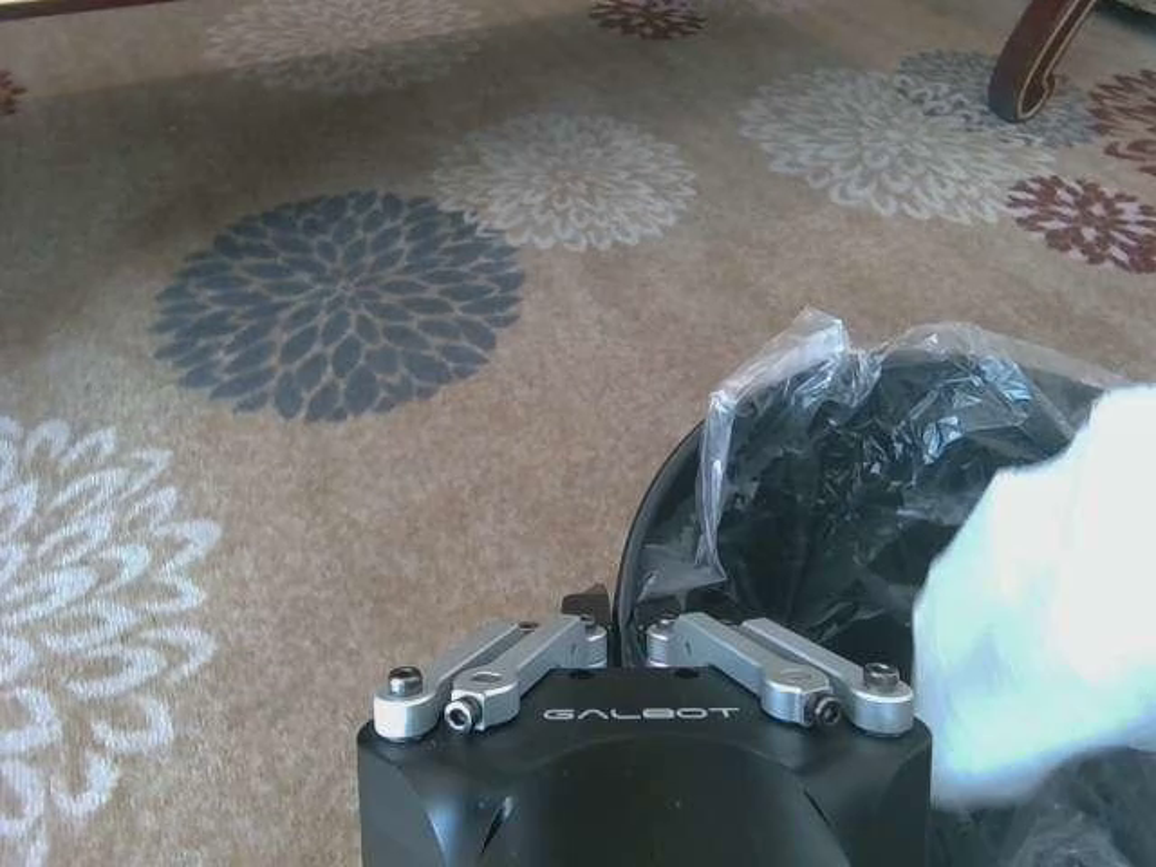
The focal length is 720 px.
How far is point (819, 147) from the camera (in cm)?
99.9
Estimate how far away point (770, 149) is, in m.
0.988
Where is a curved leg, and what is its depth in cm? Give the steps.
Location: (1021, 89)
Endpoints: (1008, 39), (1057, 63)
Span in pixels = sqrt((1057 - 1008)^2 + (63 - 39)^2) = 55 px
Physical span: about 7.9 cm
Depth = focal length * physical span / span in pixels = 720 * 7.9 / 55 = 103.4 cm
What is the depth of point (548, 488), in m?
0.602
